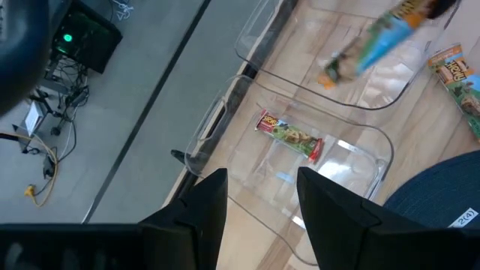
> How far does the hand need to go straight ahead to be even with the chewy bar at 294,138, in mm?
About 278 millimeters along the axis.
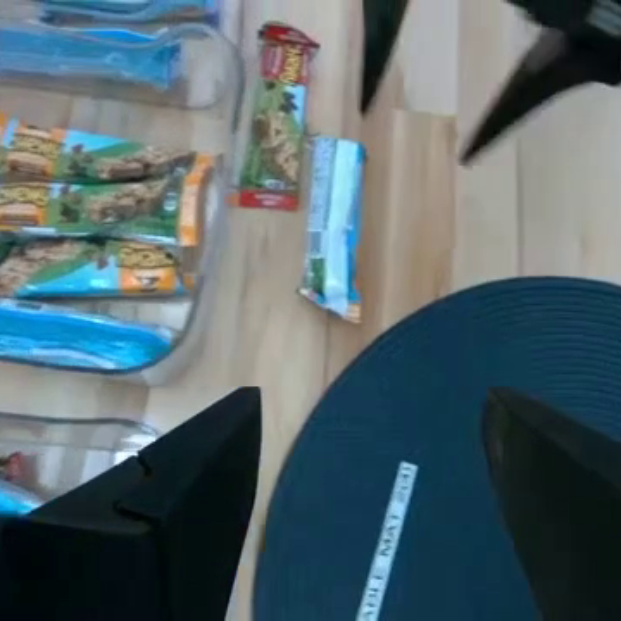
> How far does the hand need to go straight ahead to be even with the white strip at 407,471, in mm?
About 175 millimeters along the axis.
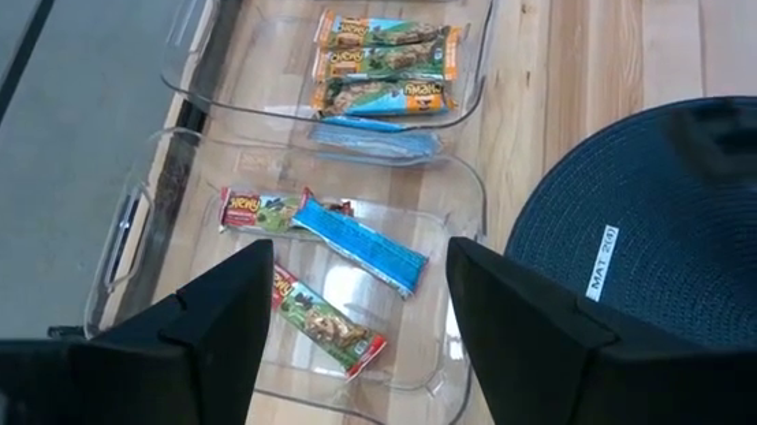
> How far does the hand need to go straight ahead to be even with the white tag, in mm?
About 216 millimeters along the axis.
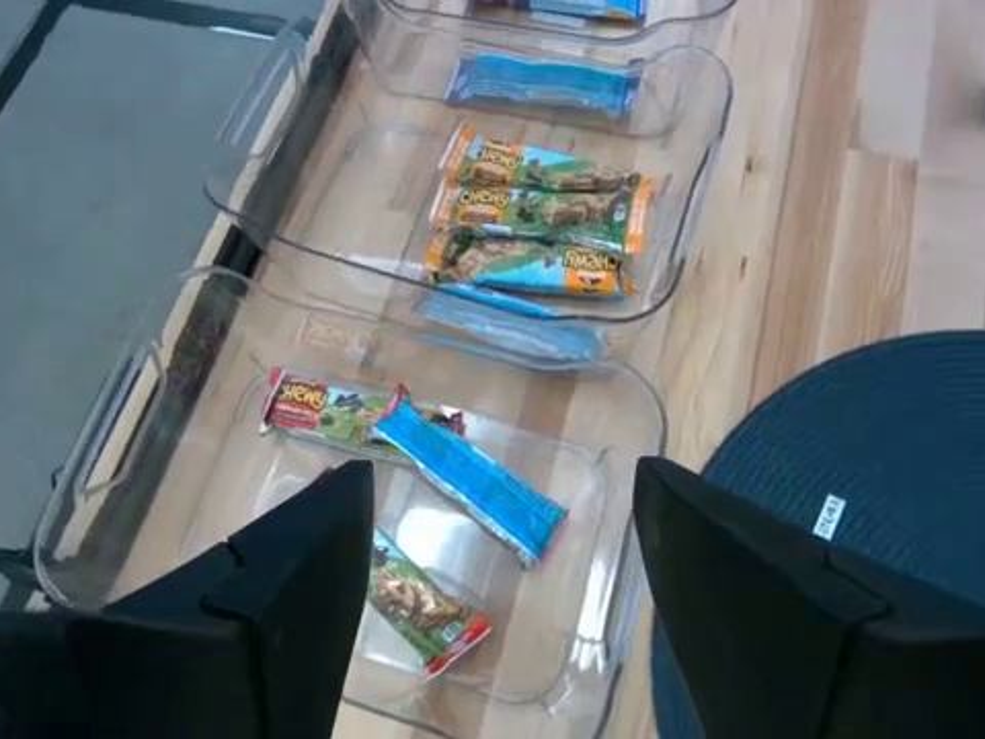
> How far does the hand need to go straight ahead to be even with the white tag at 834,510, in mm?
About 216 millimeters along the axis.
